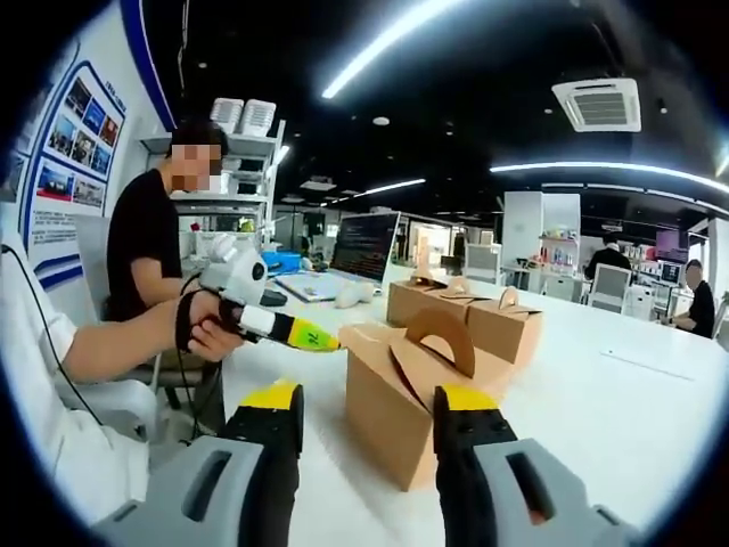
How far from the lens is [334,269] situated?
97.1 cm

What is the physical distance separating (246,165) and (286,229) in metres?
3.19

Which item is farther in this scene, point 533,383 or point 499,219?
point 499,219

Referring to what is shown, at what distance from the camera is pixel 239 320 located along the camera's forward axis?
0.693 feet

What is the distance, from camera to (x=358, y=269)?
0.84 meters

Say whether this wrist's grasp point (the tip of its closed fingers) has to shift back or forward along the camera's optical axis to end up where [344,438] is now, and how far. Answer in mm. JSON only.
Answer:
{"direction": "forward", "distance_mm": 47}

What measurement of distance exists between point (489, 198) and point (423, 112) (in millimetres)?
3227

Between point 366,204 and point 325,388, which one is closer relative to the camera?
point 325,388

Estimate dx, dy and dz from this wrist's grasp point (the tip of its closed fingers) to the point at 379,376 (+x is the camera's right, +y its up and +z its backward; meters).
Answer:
(-0.004, -0.010, -0.015)

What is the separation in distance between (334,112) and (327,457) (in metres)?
3.62

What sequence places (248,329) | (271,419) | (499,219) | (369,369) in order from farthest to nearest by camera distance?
(499,219) → (248,329) → (369,369) → (271,419)

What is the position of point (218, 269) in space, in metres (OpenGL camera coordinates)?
(-0.172, 0.006, -0.236)

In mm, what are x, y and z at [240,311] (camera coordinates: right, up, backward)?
(-130, -38, -218)

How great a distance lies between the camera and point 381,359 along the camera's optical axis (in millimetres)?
162

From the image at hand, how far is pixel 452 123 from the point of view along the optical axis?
8.972 ft

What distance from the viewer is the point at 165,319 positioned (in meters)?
0.21

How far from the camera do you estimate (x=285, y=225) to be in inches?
240.06

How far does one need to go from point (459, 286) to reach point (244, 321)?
352 mm

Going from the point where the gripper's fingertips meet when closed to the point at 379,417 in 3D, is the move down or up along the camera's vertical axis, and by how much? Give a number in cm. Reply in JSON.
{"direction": "down", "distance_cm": 4.5}

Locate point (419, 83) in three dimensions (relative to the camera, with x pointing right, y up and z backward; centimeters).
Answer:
(56.9, 212.0, -199.1)

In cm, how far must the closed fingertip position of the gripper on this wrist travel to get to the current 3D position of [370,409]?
5.4

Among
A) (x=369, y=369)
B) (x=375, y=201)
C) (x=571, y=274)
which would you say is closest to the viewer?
(x=369, y=369)

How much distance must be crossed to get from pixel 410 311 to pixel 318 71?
9.072 feet

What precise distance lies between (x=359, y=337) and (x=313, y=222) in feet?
20.44

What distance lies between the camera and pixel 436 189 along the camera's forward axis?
5311 millimetres

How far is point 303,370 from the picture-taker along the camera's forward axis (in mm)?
284

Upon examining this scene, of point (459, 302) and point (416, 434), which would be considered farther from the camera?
point (459, 302)
